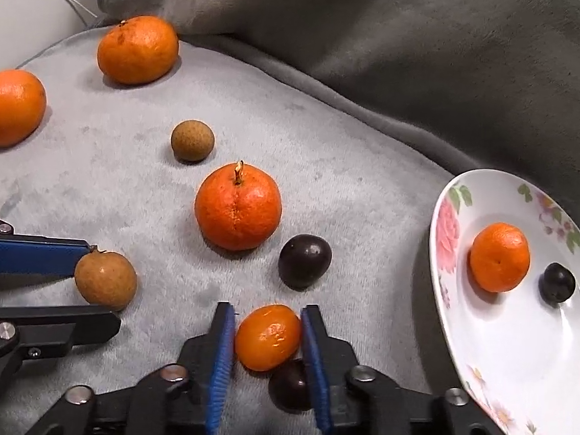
Q1. teleop here, will the dark plum @ column 305, row 258 fit between the pads at 50 millimetres open?
A1. Yes

